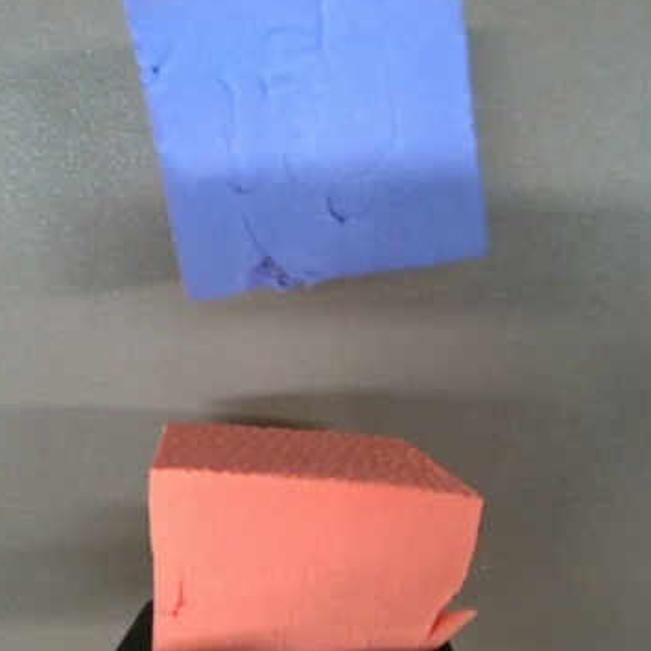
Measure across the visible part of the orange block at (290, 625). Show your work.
Physical size ≈ 5.9 cm
Endpoints: (154, 622), (456, 629)
Size in pixels = √((456 − 154)² + (629 − 622)²) = 302 px
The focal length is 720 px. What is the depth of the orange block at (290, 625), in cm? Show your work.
Distance from the camera = focal length × physical size / size in pixels = 720 × 5.9 / 302 = 14.1 cm
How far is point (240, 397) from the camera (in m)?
0.208
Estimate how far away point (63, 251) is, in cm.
19.3
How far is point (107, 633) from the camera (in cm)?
22.4
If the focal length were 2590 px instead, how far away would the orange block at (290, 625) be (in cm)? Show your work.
Distance from the camera = focal length × physical size / size in pixels = 2590 × 5.9 / 302 = 50.6 cm
